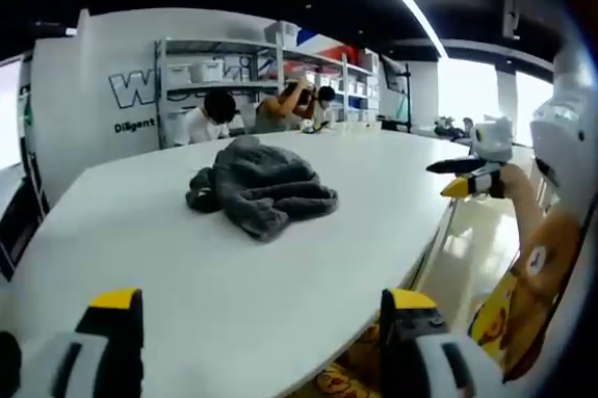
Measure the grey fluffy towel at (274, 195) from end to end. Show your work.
Physical size: about 20.3 cm
Edge pixels: (213, 167), (318, 215)
Size in pixels = sqrt((318 - 213)^2 + (215 - 167)^2) = 115 px
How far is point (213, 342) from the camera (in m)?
0.14
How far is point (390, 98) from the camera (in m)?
4.80
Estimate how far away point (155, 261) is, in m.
0.24
